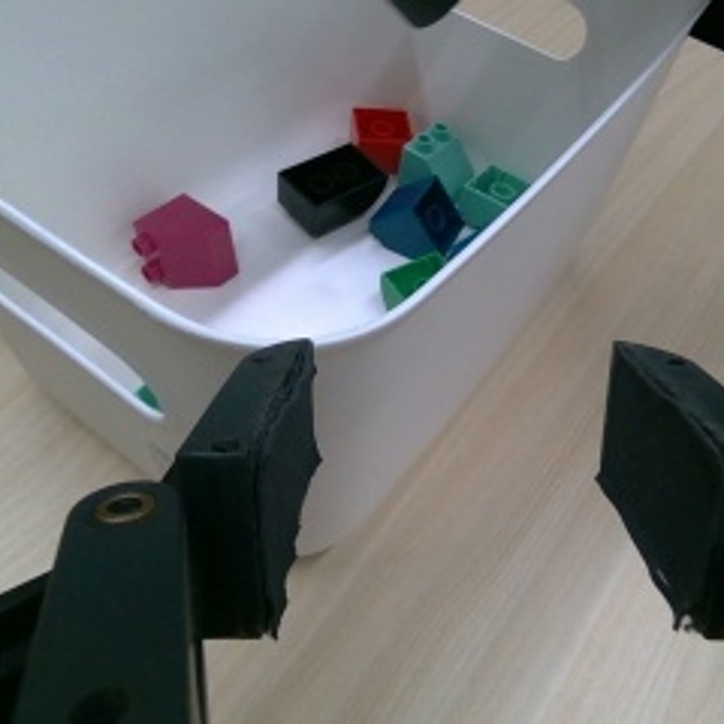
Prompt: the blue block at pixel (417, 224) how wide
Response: about 3.8 cm

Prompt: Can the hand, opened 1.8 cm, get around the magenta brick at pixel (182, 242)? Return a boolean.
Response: false

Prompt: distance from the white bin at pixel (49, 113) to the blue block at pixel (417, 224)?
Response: about 16.0 cm

